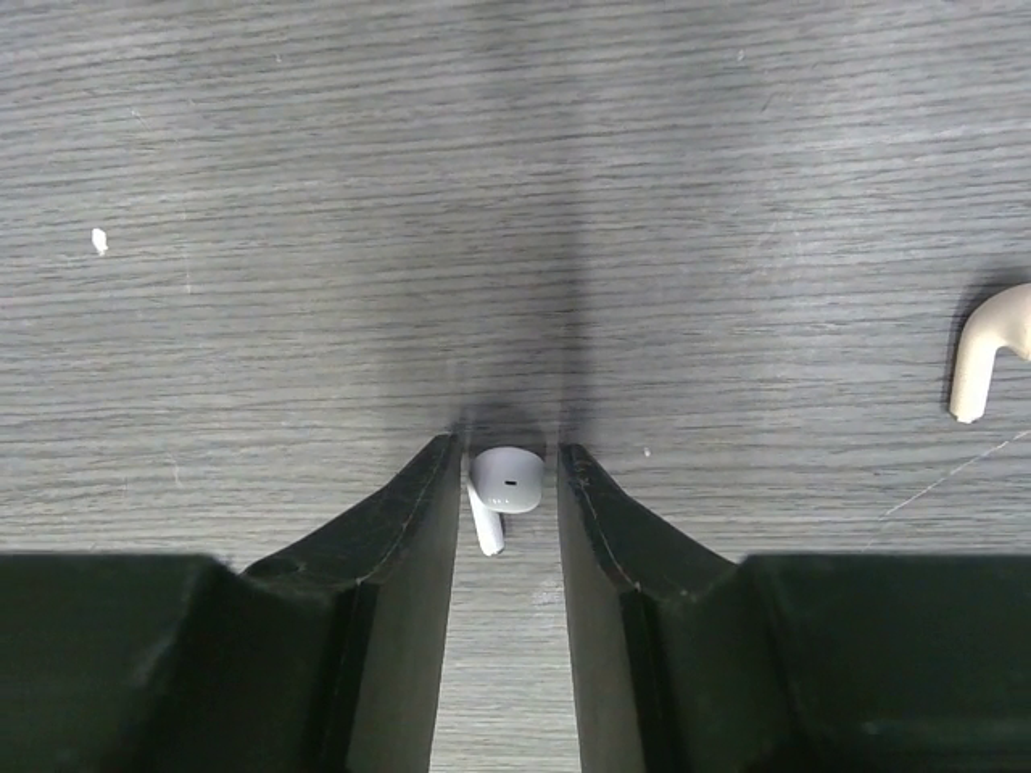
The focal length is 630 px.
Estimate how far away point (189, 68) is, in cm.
12.5
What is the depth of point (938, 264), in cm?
12.6
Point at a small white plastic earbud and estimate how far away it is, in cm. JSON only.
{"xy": [506, 475], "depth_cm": 14.5}
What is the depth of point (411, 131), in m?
0.13
